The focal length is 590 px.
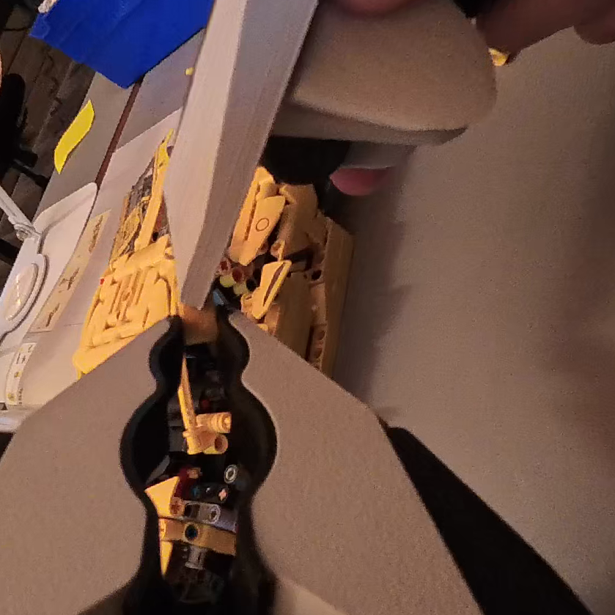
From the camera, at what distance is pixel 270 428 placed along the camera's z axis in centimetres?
9.5

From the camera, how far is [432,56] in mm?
127

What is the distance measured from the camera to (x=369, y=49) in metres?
0.123

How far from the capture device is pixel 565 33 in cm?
24.9

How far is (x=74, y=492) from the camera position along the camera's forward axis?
0.076 m

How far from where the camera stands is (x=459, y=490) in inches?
3.40

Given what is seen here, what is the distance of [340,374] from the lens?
0.786 ft

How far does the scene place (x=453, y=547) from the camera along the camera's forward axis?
7.7 centimetres

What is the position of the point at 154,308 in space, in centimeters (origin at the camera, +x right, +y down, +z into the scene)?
(-6.0, 0.2, 22.2)

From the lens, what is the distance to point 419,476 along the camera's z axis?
8.8 centimetres
